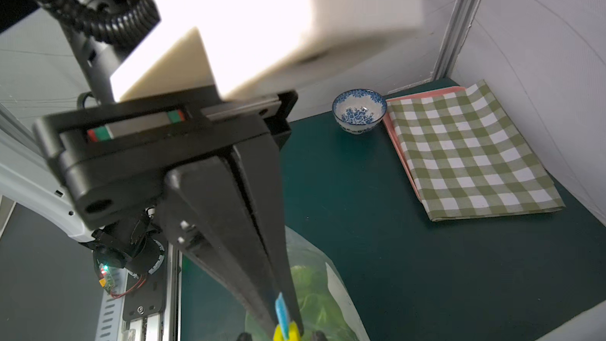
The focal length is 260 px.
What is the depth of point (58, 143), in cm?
8.2
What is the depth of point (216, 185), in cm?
9.6
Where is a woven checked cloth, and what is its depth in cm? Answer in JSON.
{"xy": [466, 156], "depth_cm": 54.5}
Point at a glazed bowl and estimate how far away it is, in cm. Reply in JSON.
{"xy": [359, 113], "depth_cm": 63.0}
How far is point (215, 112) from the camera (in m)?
0.11
